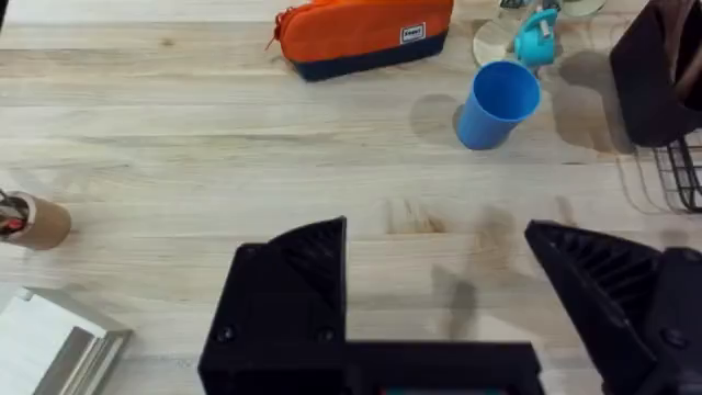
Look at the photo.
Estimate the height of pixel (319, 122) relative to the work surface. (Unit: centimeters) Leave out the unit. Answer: 0.0
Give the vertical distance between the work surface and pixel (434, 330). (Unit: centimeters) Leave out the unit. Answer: 0.0
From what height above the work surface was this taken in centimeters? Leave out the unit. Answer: 49.1
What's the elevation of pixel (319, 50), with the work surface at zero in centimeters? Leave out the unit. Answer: 5.4
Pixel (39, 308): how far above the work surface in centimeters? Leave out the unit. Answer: 4.7
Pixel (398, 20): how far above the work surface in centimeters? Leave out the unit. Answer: 7.2
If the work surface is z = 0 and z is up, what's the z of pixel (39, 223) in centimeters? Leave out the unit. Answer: 3.9
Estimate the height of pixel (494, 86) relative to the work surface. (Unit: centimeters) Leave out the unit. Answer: 6.8
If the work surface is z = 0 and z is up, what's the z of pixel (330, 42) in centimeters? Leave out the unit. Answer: 6.2
